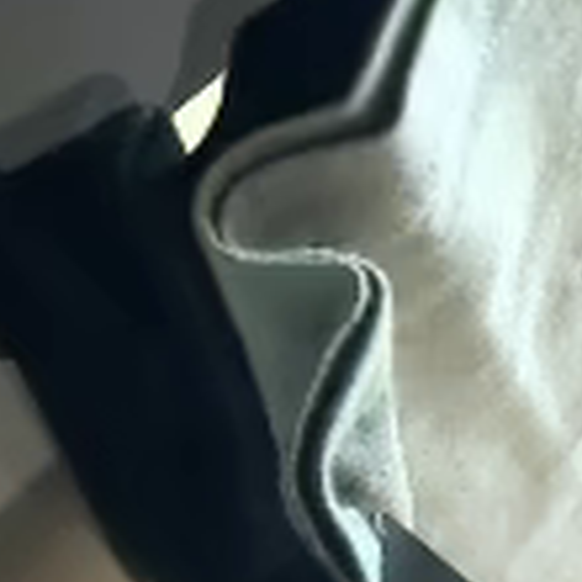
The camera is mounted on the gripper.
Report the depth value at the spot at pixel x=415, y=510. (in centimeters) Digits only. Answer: 23.3
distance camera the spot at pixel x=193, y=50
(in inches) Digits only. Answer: 5.4
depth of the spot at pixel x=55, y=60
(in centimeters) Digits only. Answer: 12.7
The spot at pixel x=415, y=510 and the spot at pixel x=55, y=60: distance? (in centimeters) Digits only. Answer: 13.2
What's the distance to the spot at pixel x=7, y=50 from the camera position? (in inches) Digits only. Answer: 4.8
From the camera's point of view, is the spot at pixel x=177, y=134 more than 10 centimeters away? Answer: yep
